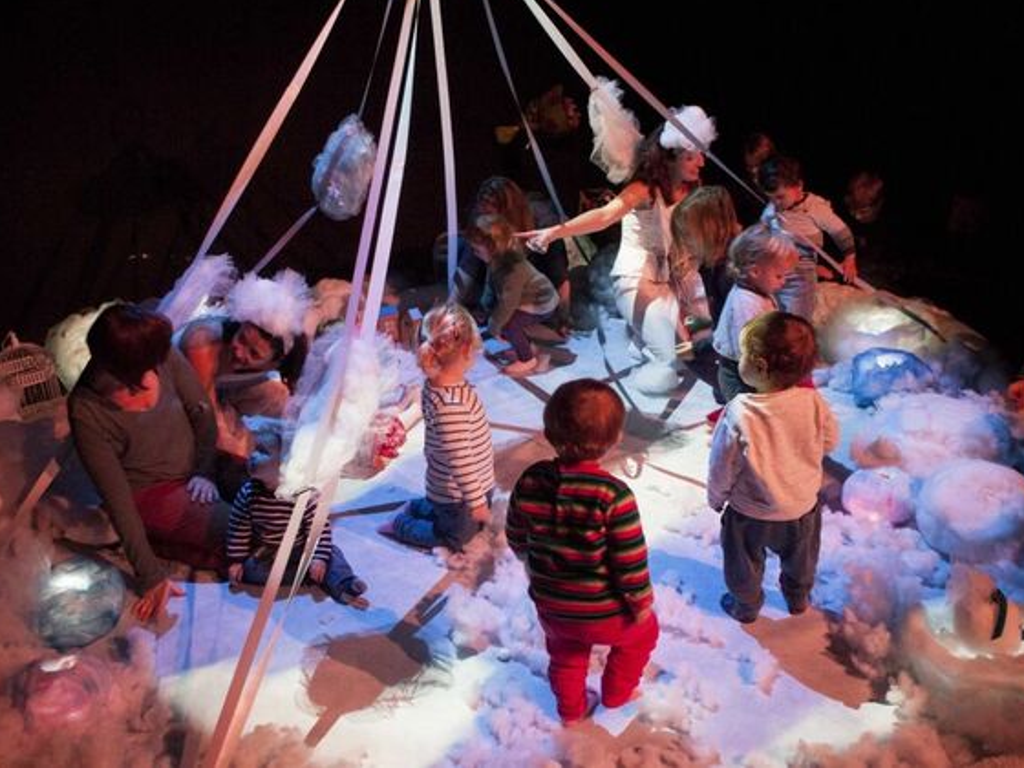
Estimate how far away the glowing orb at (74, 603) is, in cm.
252.5
